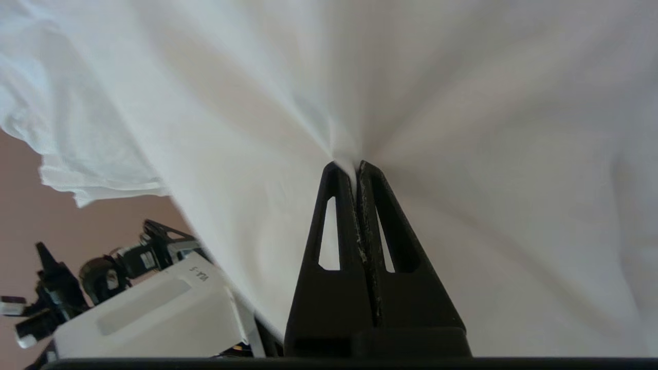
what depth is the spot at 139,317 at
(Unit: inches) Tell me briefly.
The camera sees the spot at 139,317 at a depth of 20.1 inches.

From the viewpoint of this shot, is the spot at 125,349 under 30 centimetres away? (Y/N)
N

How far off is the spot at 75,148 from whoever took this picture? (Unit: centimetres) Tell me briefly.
The range from the camera to the spot at 75,148 is 40.8 centimetres.

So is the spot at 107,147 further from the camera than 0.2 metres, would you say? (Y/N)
Y

